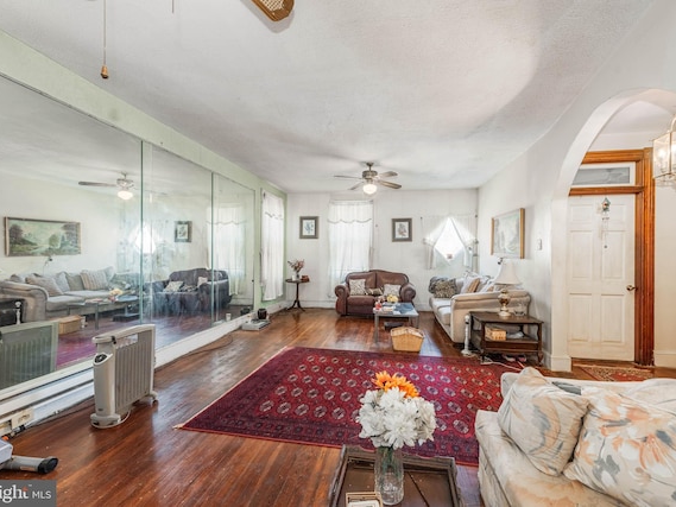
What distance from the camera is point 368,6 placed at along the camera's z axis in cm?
175

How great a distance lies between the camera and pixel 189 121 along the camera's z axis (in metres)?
3.47

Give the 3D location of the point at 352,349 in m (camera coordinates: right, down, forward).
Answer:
(0.21, 1.31, 4.08)

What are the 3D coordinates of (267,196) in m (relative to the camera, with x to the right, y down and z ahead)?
(-1.41, -1.17, 6.24)

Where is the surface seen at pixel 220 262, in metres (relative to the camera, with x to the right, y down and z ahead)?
(-1.78, 0.15, 4.72)

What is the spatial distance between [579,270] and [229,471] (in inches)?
166

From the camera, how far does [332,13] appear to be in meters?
1.82

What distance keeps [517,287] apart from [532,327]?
67 centimetres

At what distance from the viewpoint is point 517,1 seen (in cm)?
166

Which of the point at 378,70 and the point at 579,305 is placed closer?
the point at 378,70

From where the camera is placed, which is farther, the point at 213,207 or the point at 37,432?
the point at 213,207

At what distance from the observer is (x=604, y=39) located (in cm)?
194

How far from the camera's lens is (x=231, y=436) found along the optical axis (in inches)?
87.5

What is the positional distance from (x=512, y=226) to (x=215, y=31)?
14.0 feet

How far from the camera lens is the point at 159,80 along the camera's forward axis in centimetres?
264

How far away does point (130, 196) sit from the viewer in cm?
321

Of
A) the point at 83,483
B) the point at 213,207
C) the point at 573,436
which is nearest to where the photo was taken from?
the point at 573,436

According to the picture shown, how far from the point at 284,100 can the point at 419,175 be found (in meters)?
3.22

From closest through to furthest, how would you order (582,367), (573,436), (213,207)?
1. (573,436)
2. (582,367)
3. (213,207)

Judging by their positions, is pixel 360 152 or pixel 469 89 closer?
pixel 469 89

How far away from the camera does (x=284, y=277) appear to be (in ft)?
23.8

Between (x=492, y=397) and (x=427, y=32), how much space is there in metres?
2.98

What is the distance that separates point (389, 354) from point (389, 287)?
249 cm
